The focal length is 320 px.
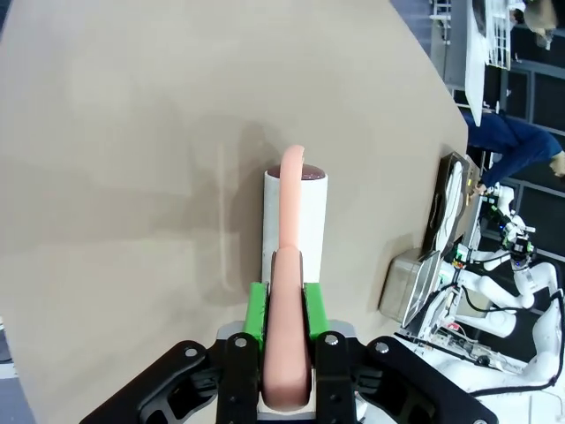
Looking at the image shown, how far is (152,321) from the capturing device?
0.617 ft

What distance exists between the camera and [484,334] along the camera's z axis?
13.425ft

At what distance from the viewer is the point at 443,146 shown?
2.212ft

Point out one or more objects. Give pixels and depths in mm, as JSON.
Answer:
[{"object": "handle", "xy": [288, 352], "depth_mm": 111}]

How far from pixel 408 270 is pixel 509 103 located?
476.6 centimetres

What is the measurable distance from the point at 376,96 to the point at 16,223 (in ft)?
1.19

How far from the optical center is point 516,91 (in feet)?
11.55

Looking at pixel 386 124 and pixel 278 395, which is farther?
pixel 386 124

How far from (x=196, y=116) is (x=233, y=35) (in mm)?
59

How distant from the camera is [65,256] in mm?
136

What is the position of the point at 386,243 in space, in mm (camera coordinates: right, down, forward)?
(165, 41, 485)

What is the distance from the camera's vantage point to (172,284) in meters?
0.19

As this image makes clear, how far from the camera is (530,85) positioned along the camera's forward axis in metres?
3.33

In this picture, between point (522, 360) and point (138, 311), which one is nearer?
point (138, 311)

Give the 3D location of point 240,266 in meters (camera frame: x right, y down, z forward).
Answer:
(-0.031, 0.037, 0.240)

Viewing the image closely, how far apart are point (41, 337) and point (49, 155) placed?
9.6cm

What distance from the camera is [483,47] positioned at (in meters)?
1.11

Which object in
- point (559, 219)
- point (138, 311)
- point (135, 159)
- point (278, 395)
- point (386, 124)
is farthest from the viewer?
point (559, 219)
